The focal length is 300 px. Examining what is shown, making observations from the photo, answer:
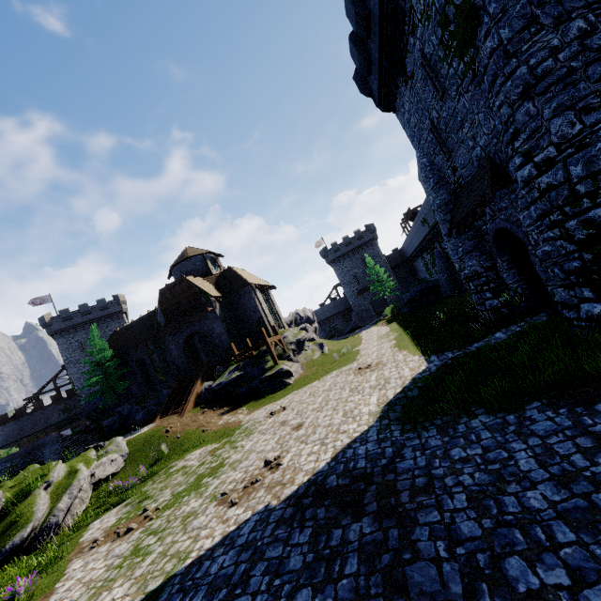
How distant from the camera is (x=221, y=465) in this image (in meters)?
11.6

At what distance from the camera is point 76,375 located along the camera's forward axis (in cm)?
4597

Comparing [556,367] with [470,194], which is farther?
[470,194]

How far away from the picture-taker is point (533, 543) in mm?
3768

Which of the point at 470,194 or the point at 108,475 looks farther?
the point at 108,475

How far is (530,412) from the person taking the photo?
21.4 feet

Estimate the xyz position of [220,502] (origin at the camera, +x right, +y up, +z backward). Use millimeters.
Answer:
(-2217, -5587, -8297)

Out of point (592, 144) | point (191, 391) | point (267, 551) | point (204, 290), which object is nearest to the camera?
point (267, 551)

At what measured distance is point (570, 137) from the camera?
24.0 feet

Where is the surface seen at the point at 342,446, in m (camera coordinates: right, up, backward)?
(1.16, -4.04, -8.32)

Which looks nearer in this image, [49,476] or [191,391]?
[49,476]

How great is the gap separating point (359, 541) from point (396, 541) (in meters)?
0.64

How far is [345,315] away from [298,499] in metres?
58.0

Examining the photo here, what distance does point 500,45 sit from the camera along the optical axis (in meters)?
8.15

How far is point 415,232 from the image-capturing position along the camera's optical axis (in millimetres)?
40750

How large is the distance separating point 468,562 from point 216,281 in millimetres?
30843

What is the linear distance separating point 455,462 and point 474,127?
445 inches

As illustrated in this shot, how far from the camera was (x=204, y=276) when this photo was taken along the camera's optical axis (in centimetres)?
3253

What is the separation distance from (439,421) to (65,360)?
55228 millimetres

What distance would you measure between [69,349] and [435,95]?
5594 centimetres

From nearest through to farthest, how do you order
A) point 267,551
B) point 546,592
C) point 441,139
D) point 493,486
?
1. point 546,592
2. point 493,486
3. point 267,551
4. point 441,139

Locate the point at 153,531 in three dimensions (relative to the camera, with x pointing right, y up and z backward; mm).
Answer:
(-4146, -6530, -8477)

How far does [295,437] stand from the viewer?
35.3 ft
